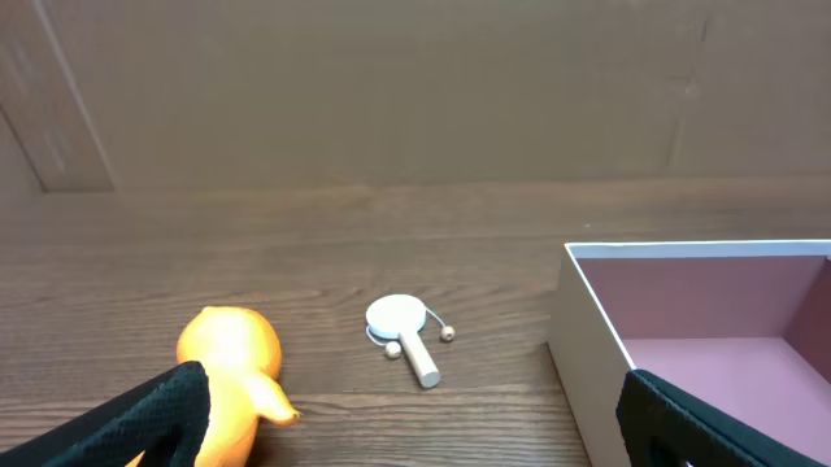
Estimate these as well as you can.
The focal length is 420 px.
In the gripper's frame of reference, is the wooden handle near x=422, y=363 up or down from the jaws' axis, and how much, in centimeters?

down 14.1

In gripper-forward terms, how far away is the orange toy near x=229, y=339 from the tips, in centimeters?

13.7

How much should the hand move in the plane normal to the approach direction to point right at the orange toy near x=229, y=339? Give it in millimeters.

left 119 and down 102

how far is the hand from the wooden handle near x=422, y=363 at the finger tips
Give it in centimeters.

21.2

